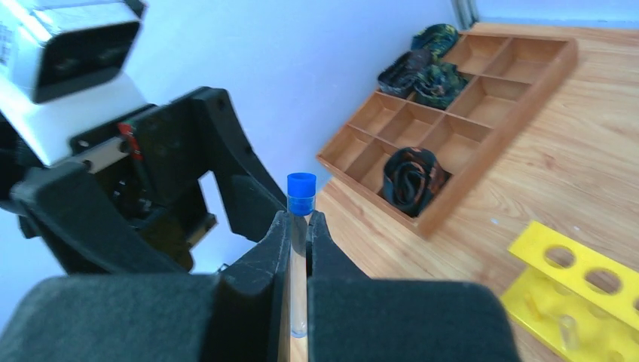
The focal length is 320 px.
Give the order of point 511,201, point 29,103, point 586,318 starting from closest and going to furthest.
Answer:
point 29,103, point 586,318, point 511,201

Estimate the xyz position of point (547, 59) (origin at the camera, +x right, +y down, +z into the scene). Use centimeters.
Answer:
(35.2, -18.3, 48.9)

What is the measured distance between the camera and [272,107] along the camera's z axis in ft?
1.859

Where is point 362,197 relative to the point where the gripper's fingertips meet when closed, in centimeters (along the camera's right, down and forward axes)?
(8.5, 1.3, 40.6)

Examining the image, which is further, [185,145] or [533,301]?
[533,301]

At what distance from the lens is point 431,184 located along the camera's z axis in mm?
410

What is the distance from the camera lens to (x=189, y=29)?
0.458 metres

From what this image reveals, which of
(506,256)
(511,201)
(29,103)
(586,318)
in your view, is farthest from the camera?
(511,201)

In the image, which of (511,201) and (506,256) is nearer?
(506,256)

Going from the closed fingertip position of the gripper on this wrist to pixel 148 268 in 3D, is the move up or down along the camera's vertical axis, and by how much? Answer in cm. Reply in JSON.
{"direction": "down", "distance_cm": 1.8}

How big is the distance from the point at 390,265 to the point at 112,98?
39.8cm

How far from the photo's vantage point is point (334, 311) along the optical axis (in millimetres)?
32

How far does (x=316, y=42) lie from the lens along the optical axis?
55.7cm

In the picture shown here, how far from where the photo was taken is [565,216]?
0.370 metres

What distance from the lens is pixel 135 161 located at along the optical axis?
0.163m

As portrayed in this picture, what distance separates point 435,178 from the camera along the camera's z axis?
410 mm

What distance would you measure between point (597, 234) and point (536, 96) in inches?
7.88

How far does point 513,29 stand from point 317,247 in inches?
26.98

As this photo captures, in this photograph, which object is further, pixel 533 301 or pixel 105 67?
pixel 533 301

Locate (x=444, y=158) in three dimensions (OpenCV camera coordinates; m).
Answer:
(0.200, -0.032, 0.504)

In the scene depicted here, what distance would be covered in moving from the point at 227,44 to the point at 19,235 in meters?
0.408

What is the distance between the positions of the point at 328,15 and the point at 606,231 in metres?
0.485

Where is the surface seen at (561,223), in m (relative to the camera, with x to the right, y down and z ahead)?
(0.282, 0.051, 0.368)

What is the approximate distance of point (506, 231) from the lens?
0.397 m

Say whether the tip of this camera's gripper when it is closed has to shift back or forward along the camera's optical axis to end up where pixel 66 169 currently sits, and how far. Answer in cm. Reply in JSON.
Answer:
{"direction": "back", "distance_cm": 2.8}

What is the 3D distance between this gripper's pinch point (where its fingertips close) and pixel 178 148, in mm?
84

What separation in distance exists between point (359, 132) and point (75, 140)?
503 mm
